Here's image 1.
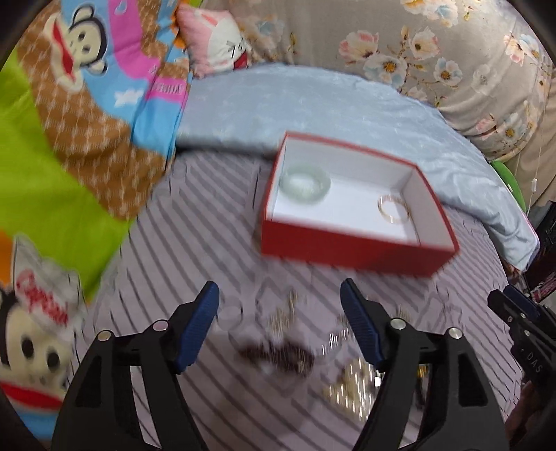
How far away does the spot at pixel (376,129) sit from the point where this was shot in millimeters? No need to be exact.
That's 444 mm.
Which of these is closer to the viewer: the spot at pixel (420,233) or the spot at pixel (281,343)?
That would be the spot at pixel (281,343).
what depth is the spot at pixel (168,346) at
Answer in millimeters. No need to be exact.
It's 62 mm away.
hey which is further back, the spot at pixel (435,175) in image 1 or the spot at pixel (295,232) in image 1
The spot at pixel (435,175) in image 1, by depth.
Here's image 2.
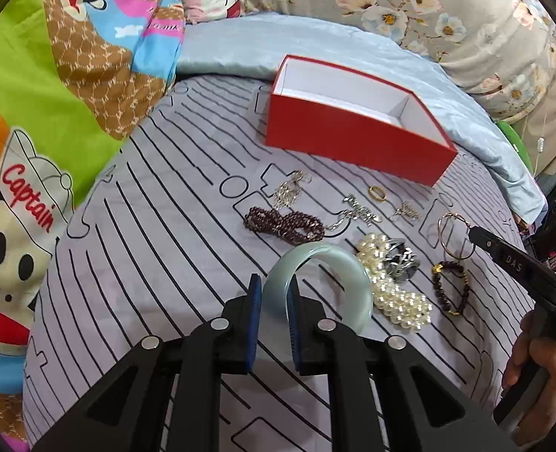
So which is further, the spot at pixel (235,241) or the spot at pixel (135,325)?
The more distant is the spot at pixel (235,241).
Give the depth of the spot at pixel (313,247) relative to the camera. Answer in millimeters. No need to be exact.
Its depth is about 127 mm.
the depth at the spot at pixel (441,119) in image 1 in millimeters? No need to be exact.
768 mm, roughly.
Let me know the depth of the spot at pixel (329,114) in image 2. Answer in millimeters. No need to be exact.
Close to 201 mm.
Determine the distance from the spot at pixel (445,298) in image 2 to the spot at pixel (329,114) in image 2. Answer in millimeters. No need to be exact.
I'd say 211 mm.
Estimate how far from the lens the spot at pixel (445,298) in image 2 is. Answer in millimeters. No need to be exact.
168 mm.
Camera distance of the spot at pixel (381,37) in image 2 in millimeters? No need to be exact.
I'd estimate 720 mm.
